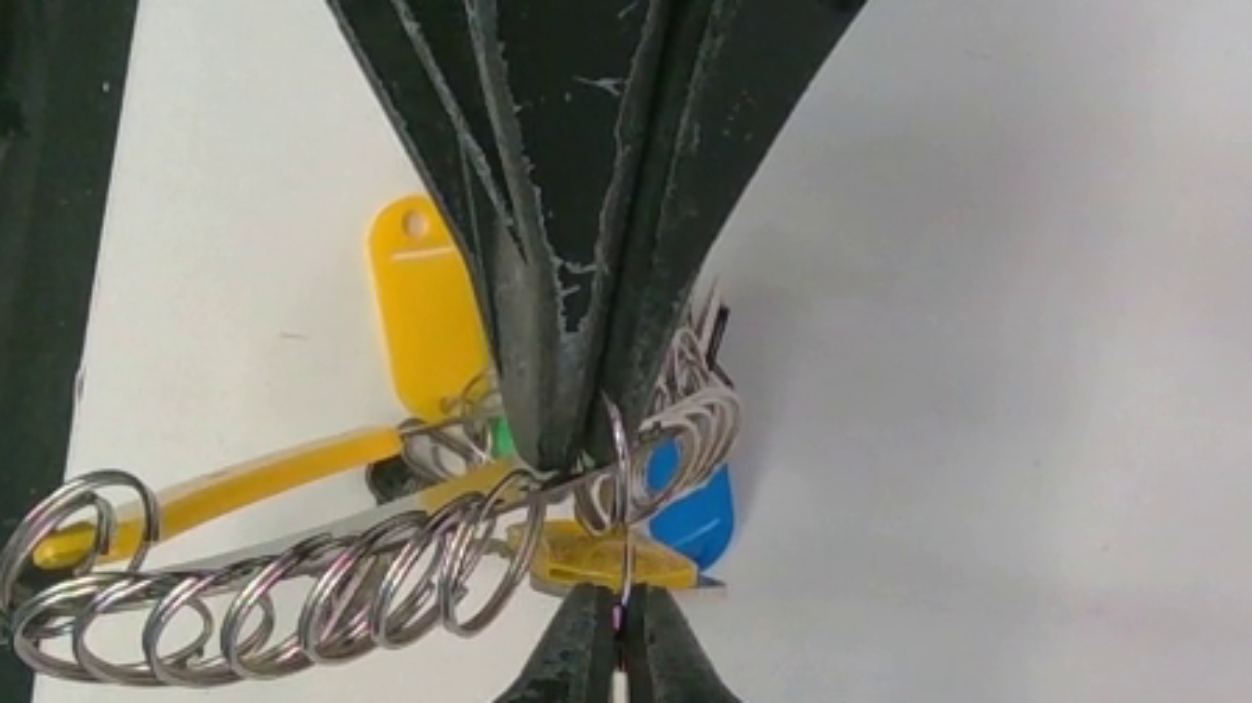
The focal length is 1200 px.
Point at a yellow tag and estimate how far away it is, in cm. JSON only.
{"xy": [436, 347], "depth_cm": 25.0}
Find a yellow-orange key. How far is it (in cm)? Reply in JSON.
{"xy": [288, 464], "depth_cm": 23.8}
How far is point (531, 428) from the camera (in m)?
0.152
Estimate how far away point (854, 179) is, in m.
0.291
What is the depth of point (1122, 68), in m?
0.312
